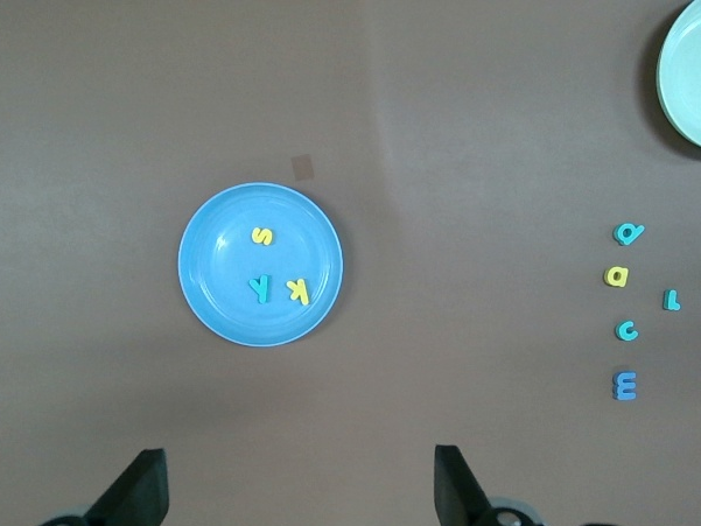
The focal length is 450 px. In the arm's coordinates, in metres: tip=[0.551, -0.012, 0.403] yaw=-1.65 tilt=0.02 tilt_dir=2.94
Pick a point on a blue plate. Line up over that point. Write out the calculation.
Blue plate: pixel (240, 271)
Spot straight below the gripper: (324, 301)
Gap right in the image ≈ -0.103 m
Gap up in the image ≈ 0.039 m
Image right, in the arm's axes = (cos(yaw), sin(yaw)) = (cos(-1.65), sin(-1.65)) = (-0.079, -0.997)
Image up, in the arm's axes = (-sin(yaw), cos(yaw)) = (0.997, -0.079)
Move = gap right × image right + gap up × image up = -0.103 × (-0.079, -0.997) + 0.039 × (0.997, -0.079) = (0.047, 0.100) m
Target = tip + move = (0.551, -0.012) + (0.047, 0.100) = (0.598, 0.088) m
Distance to move = √(0.047² + 0.100²) = 0.110 m
Lined up already (within 0.02 m)? 0.110 ≥ 0.02, so no
